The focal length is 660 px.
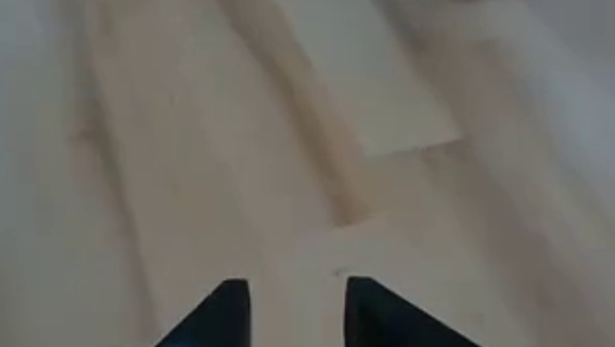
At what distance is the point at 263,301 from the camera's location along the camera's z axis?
218 millimetres

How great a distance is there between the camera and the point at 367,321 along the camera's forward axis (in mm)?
90

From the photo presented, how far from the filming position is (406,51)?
30.2 centimetres

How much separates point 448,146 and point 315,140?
0.052 m

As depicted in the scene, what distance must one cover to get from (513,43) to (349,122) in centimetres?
9.2

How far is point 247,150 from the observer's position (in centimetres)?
26.0

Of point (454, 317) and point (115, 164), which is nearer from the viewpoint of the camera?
point (454, 317)

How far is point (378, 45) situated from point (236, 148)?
88mm

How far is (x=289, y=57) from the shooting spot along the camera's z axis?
0.972ft

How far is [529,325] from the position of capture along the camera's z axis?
8.66 inches

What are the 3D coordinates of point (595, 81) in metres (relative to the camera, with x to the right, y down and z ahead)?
(0.122, -0.039, 0.297)

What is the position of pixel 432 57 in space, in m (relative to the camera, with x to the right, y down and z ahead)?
(0.054, -0.051, 0.301)

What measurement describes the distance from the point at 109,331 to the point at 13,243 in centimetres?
5.3

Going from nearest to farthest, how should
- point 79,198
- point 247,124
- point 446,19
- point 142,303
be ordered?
point 142,303, point 79,198, point 247,124, point 446,19

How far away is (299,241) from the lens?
234 millimetres

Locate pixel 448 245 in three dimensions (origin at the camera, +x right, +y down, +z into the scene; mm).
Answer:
(49, 25, 238)

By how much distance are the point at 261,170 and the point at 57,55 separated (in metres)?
0.115

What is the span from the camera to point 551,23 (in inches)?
12.64

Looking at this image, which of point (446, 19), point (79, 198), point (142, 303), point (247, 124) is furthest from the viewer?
point (446, 19)

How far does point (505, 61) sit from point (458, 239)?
101 mm

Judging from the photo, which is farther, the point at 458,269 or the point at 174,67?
the point at 174,67

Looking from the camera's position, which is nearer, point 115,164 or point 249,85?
point 115,164

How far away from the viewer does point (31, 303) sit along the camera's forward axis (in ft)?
0.690
